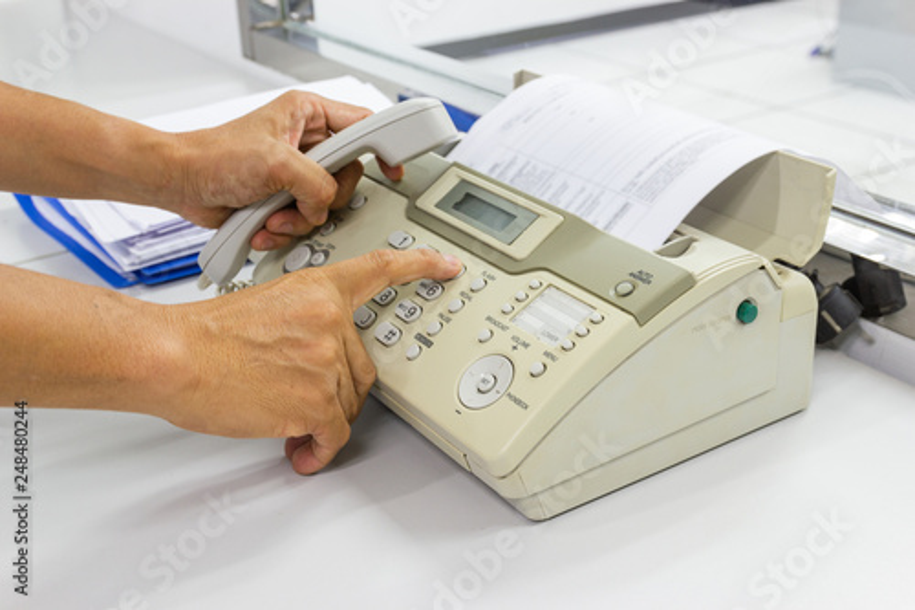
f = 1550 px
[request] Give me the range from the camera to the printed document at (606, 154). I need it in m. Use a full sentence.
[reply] The range from the camera to the printed document at (606, 154) is 0.958 meters.
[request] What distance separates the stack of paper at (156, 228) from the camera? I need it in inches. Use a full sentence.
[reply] The stack of paper at (156, 228) sits 44.2 inches from the camera.
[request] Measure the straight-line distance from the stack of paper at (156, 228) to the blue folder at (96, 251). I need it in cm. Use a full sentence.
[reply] The vector from the stack of paper at (156, 228) to the blue folder at (96, 251) has a length of 5.5 centimeters.
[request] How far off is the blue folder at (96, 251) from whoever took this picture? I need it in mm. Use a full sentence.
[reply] Measured from the camera, the blue folder at (96, 251) is 1144 millimeters away.
